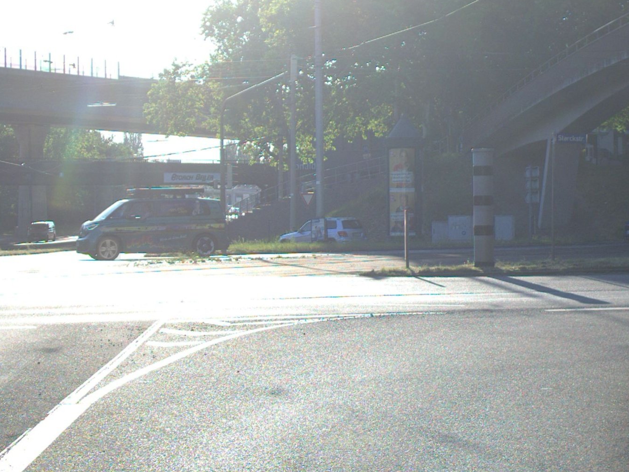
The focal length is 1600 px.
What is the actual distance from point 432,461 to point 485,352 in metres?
6.83

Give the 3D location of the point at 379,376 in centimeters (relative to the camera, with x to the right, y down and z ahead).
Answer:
(58, 124, 1422)

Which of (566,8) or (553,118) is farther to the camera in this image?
(566,8)

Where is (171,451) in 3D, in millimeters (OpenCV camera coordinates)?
(-880, 1315, 9799)

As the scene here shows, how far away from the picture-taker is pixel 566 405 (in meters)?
12.4

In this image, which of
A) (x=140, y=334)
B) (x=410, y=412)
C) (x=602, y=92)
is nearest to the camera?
(x=410, y=412)

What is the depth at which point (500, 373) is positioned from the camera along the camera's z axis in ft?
47.7

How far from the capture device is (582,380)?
14127 mm

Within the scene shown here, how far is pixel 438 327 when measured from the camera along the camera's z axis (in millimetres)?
19414

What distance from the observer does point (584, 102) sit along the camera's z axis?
66499 millimetres

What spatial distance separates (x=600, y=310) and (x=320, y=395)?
35.0 feet

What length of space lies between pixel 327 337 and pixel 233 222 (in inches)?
1255

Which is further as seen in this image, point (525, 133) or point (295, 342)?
point (525, 133)

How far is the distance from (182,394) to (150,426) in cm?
181

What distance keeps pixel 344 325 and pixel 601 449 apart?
9663 millimetres

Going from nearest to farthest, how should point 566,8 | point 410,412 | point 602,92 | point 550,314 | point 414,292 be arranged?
1. point 410,412
2. point 550,314
3. point 414,292
4. point 602,92
5. point 566,8

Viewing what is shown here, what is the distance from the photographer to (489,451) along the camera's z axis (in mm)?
9984

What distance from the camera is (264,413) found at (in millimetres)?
11541

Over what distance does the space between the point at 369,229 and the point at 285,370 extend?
57.0 metres

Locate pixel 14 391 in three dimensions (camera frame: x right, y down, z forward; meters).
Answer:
(-2.44, 1.25, 12.99)

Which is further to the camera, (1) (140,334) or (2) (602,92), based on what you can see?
(2) (602,92)

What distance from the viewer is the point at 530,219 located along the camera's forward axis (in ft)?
244

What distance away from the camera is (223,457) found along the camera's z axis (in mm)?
9624
